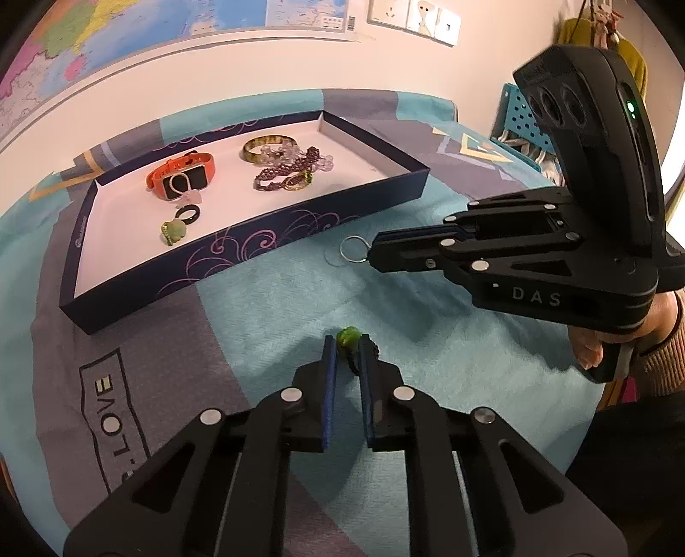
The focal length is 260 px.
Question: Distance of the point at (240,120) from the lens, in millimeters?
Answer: 307 mm

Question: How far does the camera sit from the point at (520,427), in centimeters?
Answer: 10.6 cm

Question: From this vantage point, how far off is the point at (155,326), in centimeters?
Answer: 12.2 cm

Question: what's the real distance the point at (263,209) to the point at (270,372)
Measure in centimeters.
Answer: 12.8 cm

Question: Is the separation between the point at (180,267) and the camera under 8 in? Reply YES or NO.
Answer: YES

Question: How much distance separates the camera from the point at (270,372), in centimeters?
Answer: 11.9 cm

